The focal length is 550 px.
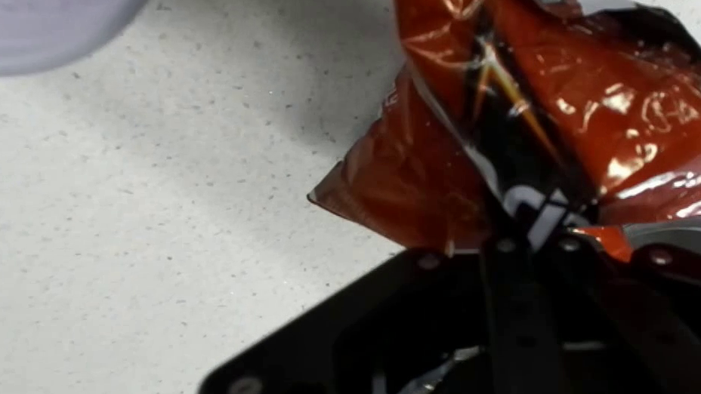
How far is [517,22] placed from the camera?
0.122 meters

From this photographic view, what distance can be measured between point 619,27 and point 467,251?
0.222 ft

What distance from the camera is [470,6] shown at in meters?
0.124

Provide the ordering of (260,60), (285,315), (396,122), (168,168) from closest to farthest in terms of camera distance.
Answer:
(396,122) → (260,60) → (168,168) → (285,315)

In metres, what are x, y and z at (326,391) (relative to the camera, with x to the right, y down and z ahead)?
(-0.004, 0.031, 0.091)

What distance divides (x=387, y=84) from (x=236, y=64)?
2.62 inches

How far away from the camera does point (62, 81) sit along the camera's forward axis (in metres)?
0.261

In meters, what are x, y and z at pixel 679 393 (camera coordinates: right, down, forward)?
(0.045, 0.027, 0.074)

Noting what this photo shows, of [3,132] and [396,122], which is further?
[3,132]

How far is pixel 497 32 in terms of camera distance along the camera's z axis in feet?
0.403

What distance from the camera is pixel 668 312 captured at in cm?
9.4

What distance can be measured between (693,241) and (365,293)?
0.273 metres

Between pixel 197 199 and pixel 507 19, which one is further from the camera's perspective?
pixel 197 199

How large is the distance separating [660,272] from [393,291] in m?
0.056

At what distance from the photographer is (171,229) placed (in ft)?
1.029

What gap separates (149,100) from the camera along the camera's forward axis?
262 mm

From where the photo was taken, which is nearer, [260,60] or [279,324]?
[260,60]

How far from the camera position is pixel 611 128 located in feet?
0.400

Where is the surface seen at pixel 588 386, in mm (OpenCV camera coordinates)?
(38, 30, 87)

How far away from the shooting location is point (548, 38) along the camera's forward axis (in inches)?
4.78

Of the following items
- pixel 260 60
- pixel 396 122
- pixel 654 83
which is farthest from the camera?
pixel 260 60

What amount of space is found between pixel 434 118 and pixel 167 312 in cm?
27.0

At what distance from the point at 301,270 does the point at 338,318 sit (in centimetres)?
22.1
